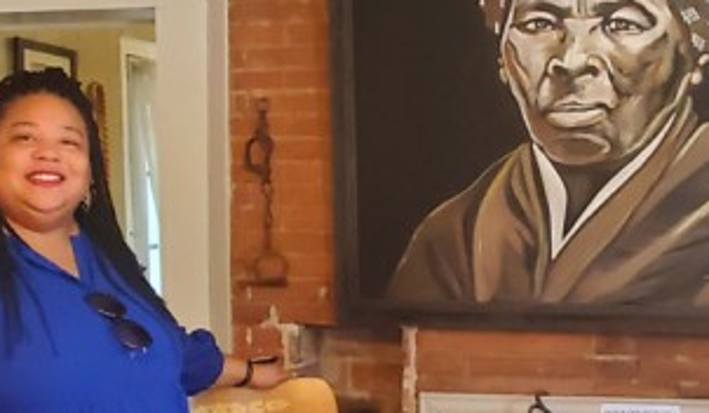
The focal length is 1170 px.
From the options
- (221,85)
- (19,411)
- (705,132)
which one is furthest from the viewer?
(221,85)

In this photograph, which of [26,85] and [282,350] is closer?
[26,85]

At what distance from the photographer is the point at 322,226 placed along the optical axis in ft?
9.74

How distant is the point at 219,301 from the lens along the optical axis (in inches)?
121

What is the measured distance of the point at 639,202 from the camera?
104 inches

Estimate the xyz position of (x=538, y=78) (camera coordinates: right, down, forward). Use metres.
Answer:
(0.43, -0.30, 2.72)

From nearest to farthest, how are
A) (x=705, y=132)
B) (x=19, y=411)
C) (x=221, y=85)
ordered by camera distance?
(x=19, y=411) → (x=705, y=132) → (x=221, y=85)

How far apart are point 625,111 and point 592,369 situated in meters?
0.61

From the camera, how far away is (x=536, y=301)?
8.95 feet

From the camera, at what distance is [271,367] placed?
2295 millimetres

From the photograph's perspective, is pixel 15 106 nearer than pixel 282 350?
Yes

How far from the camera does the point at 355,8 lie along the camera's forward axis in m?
2.86

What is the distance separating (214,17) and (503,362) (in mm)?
1133

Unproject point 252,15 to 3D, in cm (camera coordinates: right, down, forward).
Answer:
(-25, -48, 303)

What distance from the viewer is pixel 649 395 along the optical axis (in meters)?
2.68

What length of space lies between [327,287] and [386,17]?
26.8 inches

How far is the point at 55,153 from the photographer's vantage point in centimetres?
178

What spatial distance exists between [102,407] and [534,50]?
1427mm

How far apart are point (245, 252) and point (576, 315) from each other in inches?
34.6

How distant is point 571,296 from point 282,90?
90 cm

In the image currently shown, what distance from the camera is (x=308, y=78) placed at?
2.98 meters

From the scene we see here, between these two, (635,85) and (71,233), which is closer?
(71,233)

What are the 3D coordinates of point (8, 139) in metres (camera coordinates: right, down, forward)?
(-0.49, -0.09, 1.78)
